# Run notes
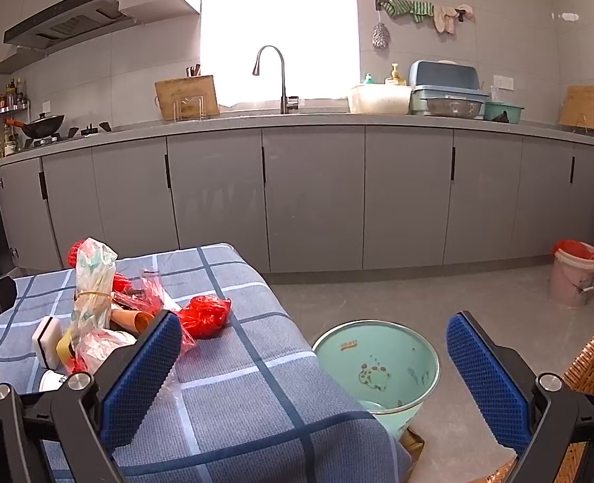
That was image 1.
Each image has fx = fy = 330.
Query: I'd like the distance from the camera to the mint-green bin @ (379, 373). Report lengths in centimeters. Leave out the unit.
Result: 63
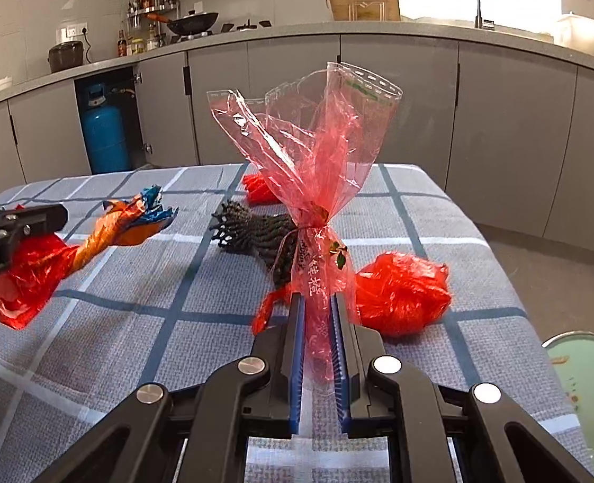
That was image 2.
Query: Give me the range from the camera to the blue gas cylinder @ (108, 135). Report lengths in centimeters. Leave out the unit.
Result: 162
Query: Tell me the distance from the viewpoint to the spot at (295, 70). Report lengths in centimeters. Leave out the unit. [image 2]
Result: 115
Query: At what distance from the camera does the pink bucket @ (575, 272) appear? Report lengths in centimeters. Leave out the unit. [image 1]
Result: 104
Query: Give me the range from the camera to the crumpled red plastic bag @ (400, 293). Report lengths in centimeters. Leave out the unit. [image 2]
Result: 20
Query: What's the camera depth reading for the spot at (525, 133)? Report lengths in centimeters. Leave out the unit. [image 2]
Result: 85
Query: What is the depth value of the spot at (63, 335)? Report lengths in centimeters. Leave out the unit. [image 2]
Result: 21
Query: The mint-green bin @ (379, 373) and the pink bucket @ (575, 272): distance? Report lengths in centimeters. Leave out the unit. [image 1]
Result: 113
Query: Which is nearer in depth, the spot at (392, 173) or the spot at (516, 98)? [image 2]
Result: spot at (392, 173)
